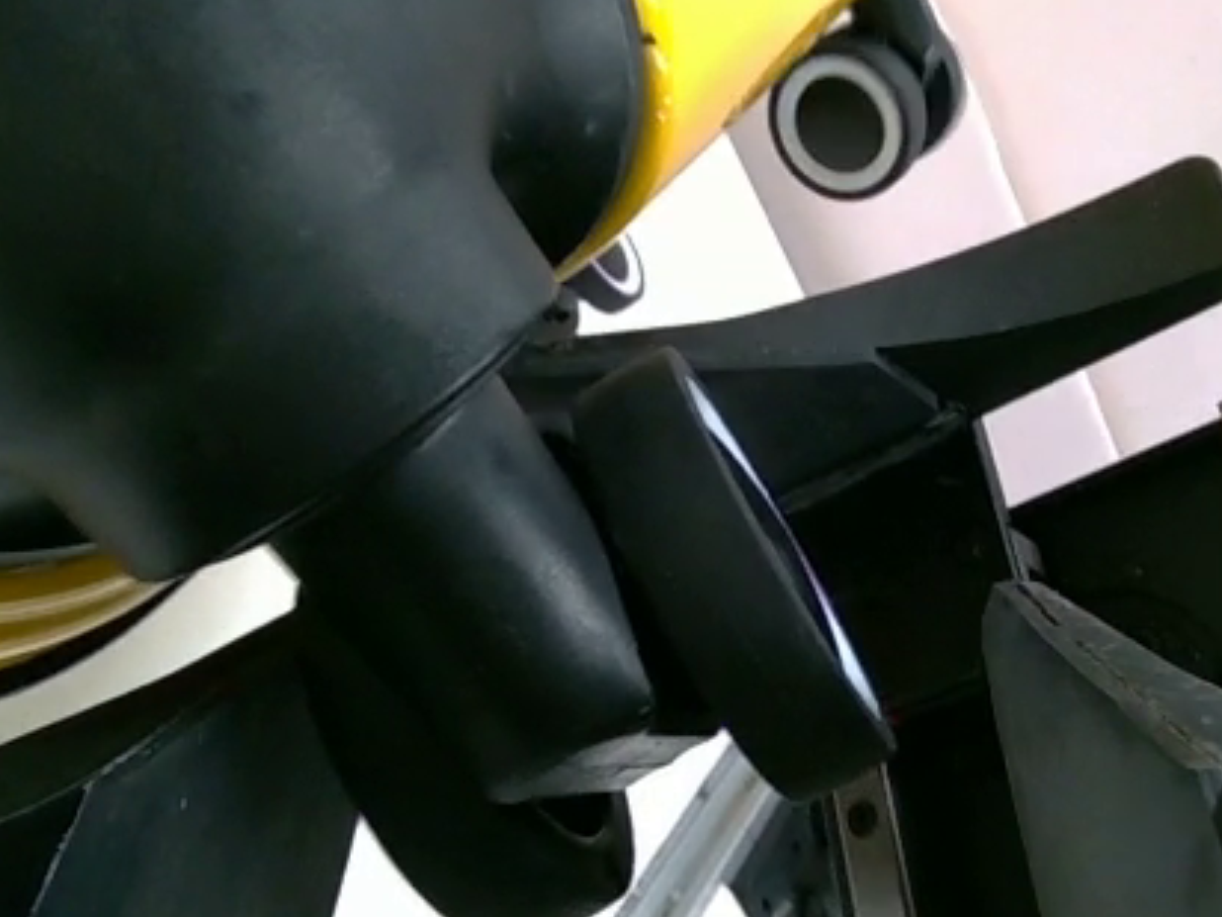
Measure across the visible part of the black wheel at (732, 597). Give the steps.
Actual size: about 4.7 cm
Edge pixels: (610, 374), (835, 785)
Size in the image = sqrt((835 - 610)^2 + (785 - 374)^2) = 469 px
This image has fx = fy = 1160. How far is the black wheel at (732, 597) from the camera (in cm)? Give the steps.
Distance from the camera = focal length * actual size / size in the image = 1160 * 4.7 / 469 = 11.6 cm
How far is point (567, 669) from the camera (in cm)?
10.3
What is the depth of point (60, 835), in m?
0.08
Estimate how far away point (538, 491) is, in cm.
10.4
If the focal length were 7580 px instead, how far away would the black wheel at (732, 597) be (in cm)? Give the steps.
Distance from the camera = focal length * actual size / size in the image = 7580 * 4.7 / 469 = 76.0 cm
